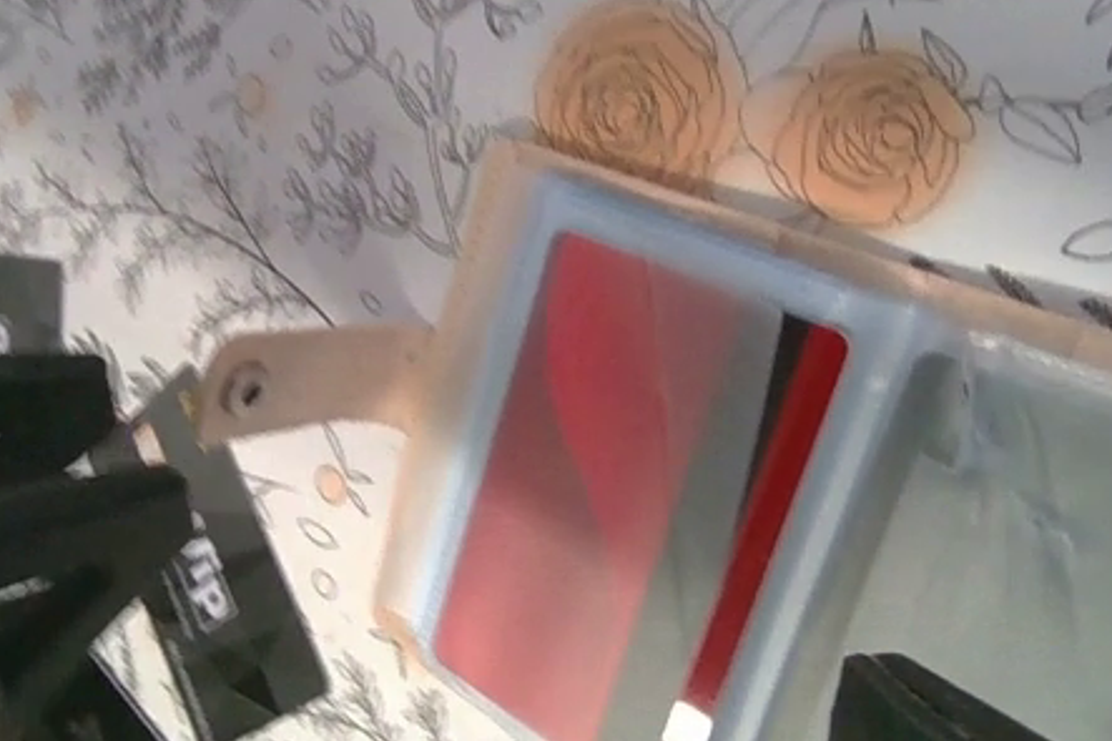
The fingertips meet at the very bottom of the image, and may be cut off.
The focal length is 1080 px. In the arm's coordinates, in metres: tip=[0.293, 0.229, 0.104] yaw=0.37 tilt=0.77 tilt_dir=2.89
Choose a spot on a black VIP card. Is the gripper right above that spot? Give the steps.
Black VIP card: at (247, 669)
Where the gripper would land: (795, 543)
Offset right in the picture ~ -0.136 m
Offset up in the picture ~ -0.050 m
Picture right, in the arm's axes = (cos(yaw), sin(yaw)) = (cos(0.37), sin(0.37)) = (0.932, 0.362)
Picture up, in the arm's axes = (-sin(yaw), cos(yaw)) = (-0.362, 0.932)
Move = offset right * picture right + offset up * picture up = -0.136 * (0.932, 0.362) + (-0.050) * (-0.362, 0.932) = (-0.109, -0.096) m
Target = tip + move = (0.293, 0.229) + (-0.109, -0.096) = (0.184, 0.133) m
Length of the move = sqrt((-0.109)**2 + (-0.096)**2) = 0.145 m
Lined up (within 0.02 m)? 0.145 >= 0.02, so no
